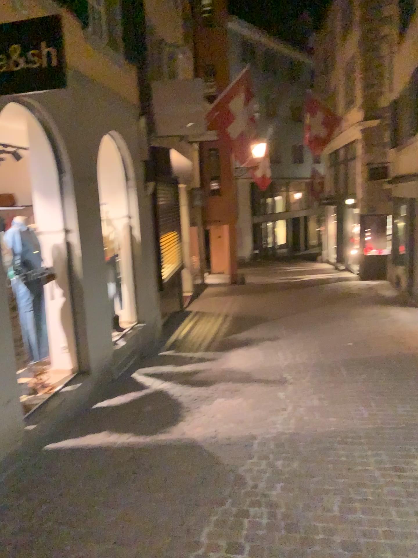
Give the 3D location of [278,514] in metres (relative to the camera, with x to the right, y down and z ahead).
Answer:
(0.41, 1.41, 2.71)

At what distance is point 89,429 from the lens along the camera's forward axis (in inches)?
156

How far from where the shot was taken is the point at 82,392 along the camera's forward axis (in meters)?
4.64

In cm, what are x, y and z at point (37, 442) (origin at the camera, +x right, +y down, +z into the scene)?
(-137, 136, 372)

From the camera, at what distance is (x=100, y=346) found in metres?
4.96

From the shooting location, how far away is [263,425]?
3.98m

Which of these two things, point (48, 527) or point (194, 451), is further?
point (194, 451)

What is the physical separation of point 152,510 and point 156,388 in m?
2.19

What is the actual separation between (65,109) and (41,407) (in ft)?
9.08

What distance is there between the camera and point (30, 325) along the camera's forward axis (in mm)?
4098

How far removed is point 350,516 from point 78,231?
11.2 feet

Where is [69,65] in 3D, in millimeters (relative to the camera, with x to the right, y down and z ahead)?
(-1397, -2092, 4691)

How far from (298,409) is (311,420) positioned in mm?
252

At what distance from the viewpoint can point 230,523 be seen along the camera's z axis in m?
2.64

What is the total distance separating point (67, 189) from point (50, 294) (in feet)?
3.36

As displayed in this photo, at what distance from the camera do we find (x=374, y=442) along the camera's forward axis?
11.9 ft

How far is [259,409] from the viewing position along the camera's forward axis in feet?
14.1

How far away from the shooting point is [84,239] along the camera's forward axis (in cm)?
471

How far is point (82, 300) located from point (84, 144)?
1.60m
